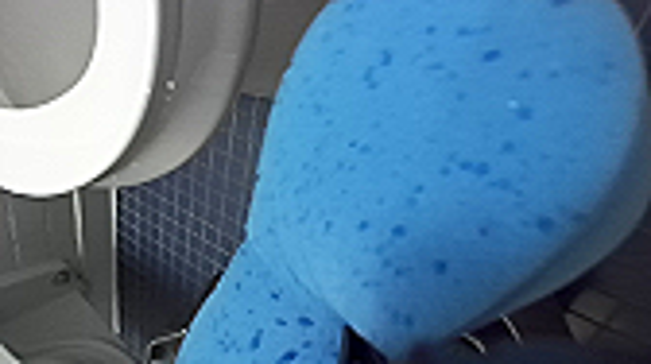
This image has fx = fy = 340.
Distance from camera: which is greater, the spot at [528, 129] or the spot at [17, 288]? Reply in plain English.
Probably the spot at [17, 288].
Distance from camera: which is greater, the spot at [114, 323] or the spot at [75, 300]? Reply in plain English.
Probably the spot at [114, 323].
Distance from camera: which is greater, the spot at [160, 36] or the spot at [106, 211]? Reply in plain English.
Probably the spot at [106, 211].
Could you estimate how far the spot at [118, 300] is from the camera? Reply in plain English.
About 48.6 in.
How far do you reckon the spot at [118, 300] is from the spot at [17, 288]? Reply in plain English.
15.3 in or so.
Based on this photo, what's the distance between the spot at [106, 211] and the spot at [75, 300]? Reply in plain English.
Estimated: 10.9 in.
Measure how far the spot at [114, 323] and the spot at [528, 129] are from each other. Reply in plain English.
Just about 60.6 in.
